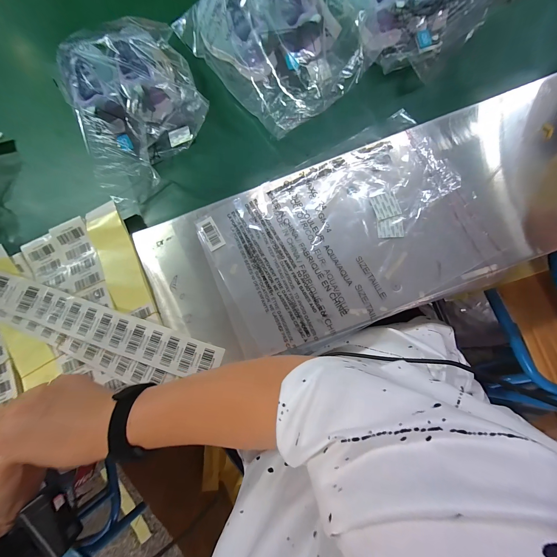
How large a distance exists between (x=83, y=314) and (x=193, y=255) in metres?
0.172

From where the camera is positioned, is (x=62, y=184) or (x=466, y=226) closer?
(x=466, y=226)

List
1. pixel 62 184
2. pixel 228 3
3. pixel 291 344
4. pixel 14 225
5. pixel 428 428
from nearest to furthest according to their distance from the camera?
pixel 428 428 < pixel 291 344 < pixel 228 3 < pixel 14 225 < pixel 62 184

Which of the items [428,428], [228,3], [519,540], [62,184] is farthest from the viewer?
[62,184]

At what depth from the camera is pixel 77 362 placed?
335 millimetres

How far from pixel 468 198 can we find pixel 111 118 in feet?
1.778

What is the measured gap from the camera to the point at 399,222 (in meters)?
0.334

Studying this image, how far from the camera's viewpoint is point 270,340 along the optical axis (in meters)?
0.325

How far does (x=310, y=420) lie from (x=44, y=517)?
0.354m

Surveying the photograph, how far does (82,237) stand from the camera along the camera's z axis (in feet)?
1.174

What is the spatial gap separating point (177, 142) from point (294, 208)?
23.7cm

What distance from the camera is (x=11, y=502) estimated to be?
269mm

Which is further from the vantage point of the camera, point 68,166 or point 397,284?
point 68,166

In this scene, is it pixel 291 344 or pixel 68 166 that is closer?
pixel 291 344

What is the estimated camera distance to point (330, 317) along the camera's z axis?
32.4 cm

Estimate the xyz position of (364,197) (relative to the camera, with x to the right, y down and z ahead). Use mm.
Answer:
(125, -118, 346)

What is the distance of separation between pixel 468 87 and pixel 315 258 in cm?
43.4

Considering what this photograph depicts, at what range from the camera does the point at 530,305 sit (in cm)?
49.1

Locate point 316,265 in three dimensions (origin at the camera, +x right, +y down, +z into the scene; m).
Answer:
(0.054, -0.018, 0.336)

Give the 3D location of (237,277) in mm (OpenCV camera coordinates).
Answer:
(-59, -1, 343)

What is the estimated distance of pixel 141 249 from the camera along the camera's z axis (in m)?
0.360

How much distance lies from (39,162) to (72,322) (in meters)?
0.343

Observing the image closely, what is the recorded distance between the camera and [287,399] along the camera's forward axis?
16.6 cm
